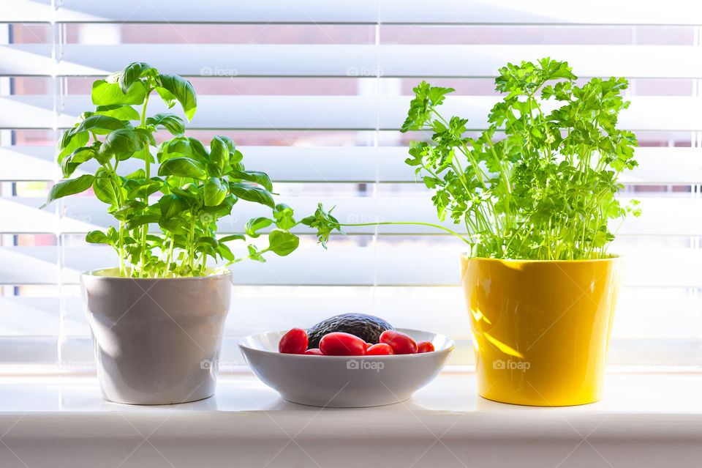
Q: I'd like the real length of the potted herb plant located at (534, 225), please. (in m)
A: 0.287m.
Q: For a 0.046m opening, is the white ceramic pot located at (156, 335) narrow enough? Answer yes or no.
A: No.
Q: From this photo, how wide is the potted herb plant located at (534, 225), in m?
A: 0.163m.
